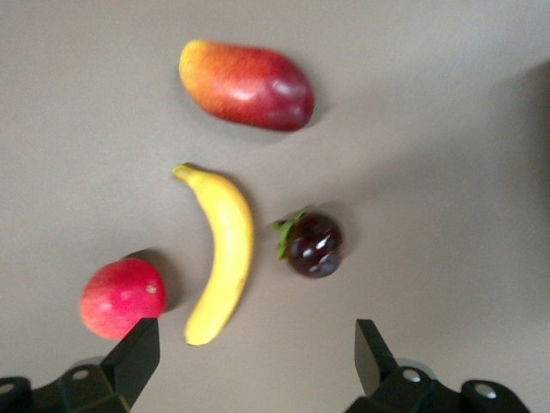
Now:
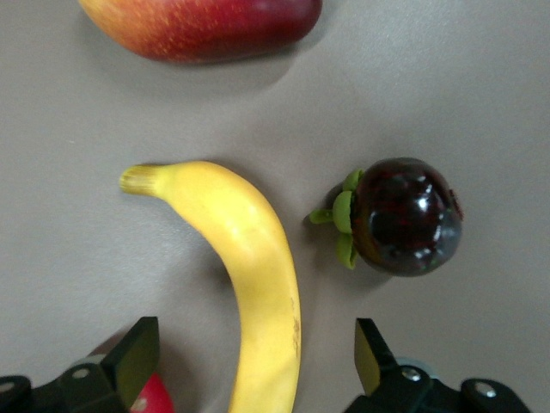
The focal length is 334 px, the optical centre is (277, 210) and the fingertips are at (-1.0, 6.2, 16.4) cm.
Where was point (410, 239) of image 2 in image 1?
[308, 260]
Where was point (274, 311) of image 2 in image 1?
[231, 270]
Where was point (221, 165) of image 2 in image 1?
[231, 181]
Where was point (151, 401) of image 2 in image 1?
[157, 289]
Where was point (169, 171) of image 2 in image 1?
[200, 177]
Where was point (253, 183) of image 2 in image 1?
[246, 196]
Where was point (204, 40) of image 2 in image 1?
[238, 118]
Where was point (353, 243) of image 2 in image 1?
[284, 250]
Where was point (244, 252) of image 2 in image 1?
[226, 235]
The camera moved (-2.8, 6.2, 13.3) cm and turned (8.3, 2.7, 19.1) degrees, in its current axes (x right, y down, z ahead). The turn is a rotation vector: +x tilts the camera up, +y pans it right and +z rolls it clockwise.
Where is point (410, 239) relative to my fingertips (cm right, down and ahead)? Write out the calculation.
Match in image 1: (308, 260)
Lens distortion: small
Without the rotation = (308, 260) rotated by (-8.3, -2.7, -19.1) degrees = (316, 299)
Shift in x = 316 - 410 = -94 px
Pixels from centre = 316 - 277 = 39 px
Depth = (focal length * move right - pixels from centre * move ahead) / shift = (334 * (-2.8) - 39 * 13.3) / (-94) = (-935.2 - 518.7) / (-94) = -1453.9 / (-94) = 15.5 cm
Right of the camera = (x - centre x) * depth / focal length = (410 - 277) * 15.5 / 334 = 6.2 cm
Down from the camera = (y - centre y) * depth / focal length = (239 - 210) * 15.5 / 334 = 1.3 cm
Offset = (right, down, depth) - fingertips = (6.2, 1.3, 15.5) - (-1.0, 6.2, 16.4) = (7.2, -4.9, -0.9) cm
Between the fingers? no
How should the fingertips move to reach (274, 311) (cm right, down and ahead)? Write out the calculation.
Match in image 1: (231, 270)
Lens distortion: small
Without the rotation = (231, 270) rotated by (-8.3, -2.7, -19.1) degrees = (244, 337)
Shift in x = 244 - 274 = -30 px
Pixels from centre = 244 - 277 = -33 px
Depth = (focal length * move right - pixels from centre * move ahead) / shift = (334 * (-2.8) - (-33) * 13.3) / (-30) = (-935.2 - (-438.9)) / (-30) = -496.3 / (-30) = 16.5 cm
Right of the camera = (x - centre x) * depth / focal length = (274 - 277) * 16.5 / 334 = -0.1 cm
Down from the camera = (y - centre y) * depth / focal length = (311 - 210) * 16.5 / 334 = 5.0 cm
Offset = (right, down, depth) - fingertips = (-0.1, 5.0, 16.5) - (-1.0, 6.2, 16.4) = (0.9, -1.2, 0.1) cm
Between the fingers? maybe
